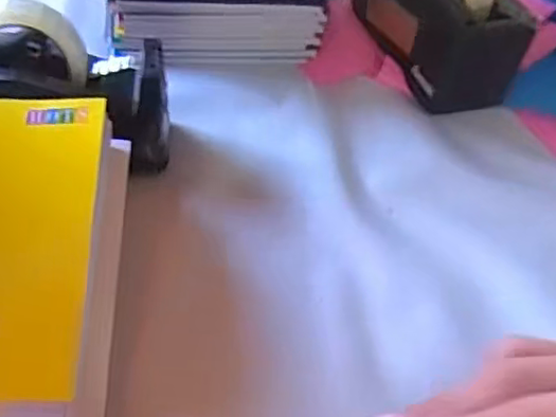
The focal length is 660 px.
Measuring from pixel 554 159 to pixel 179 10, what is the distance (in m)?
0.373

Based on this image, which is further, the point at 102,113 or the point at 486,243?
the point at 486,243

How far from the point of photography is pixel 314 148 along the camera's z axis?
1.985 feet

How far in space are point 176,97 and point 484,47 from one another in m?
0.271

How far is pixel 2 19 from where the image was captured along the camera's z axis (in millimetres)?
492

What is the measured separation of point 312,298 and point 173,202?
14.0 centimetres

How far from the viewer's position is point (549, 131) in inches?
26.27

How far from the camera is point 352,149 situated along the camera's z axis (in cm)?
60.7

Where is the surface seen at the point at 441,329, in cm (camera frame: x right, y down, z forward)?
(11.2, 8.8, 48.6)

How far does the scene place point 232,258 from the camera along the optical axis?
1.682 feet

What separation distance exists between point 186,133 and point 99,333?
0.256 metres

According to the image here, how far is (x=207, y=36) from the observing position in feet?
2.224

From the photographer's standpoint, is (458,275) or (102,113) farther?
(458,275)

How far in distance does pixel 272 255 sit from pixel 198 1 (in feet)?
0.937

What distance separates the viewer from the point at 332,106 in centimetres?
64.5

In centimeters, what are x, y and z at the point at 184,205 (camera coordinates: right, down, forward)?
(-7.9, -0.1, 54.1)

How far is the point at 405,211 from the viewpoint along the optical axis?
567 mm

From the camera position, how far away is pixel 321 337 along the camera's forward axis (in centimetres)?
47.8

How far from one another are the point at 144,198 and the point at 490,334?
0.279 meters

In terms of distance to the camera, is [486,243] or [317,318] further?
[486,243]

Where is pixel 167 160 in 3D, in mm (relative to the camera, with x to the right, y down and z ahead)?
(-96, -40, 560)
